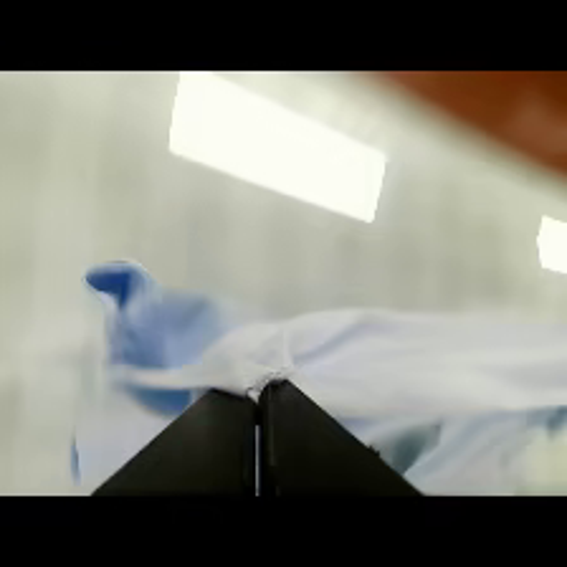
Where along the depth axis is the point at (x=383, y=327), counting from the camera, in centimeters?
About 61.8 centimeters.

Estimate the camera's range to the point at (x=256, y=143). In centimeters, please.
It's 56.8 centimeters away.

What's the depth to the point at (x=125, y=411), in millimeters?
The camera is 459 millimeters from the point at (x=125, y=411).

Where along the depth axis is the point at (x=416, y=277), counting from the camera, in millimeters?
The camera is 666 millimeters from the point at (x=416, y=277).

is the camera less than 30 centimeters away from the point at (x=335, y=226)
nope

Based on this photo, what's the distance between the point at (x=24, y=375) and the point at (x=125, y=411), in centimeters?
It's about 7.8 centimeters.

